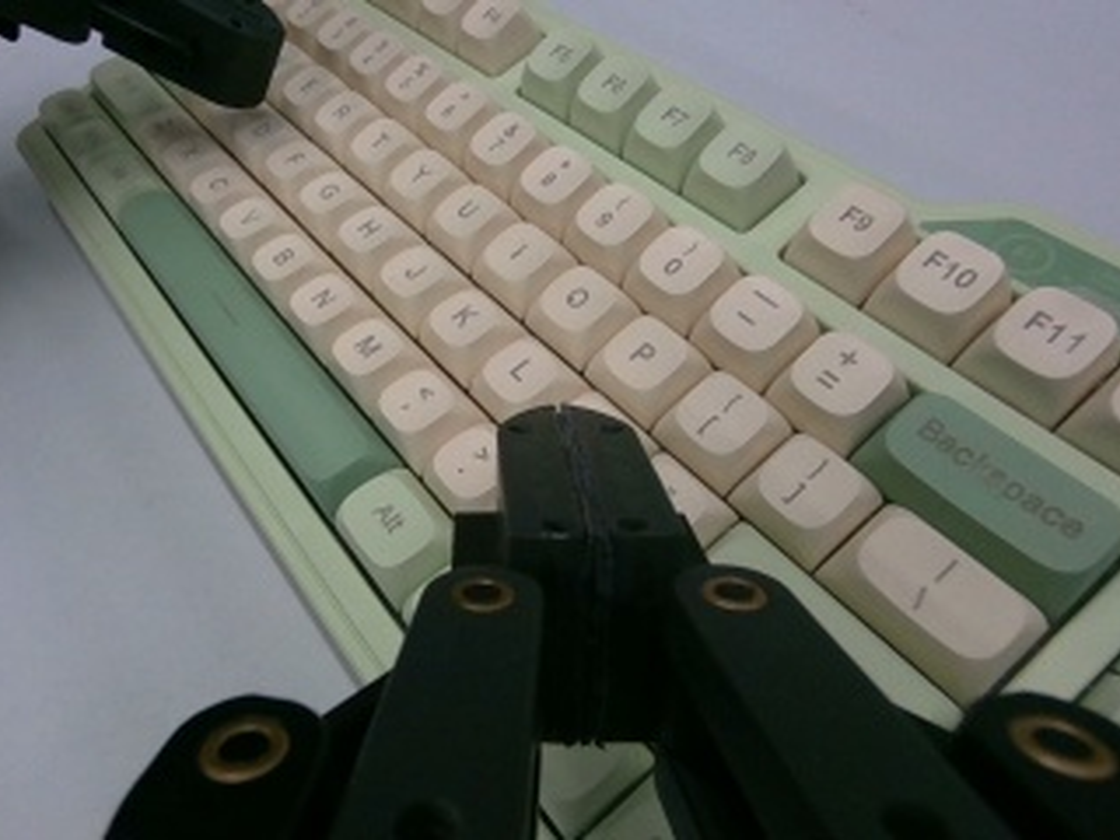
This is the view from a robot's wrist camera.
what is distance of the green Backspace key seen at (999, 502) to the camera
It's about 11.1 cm away.
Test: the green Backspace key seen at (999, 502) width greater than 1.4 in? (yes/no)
No.
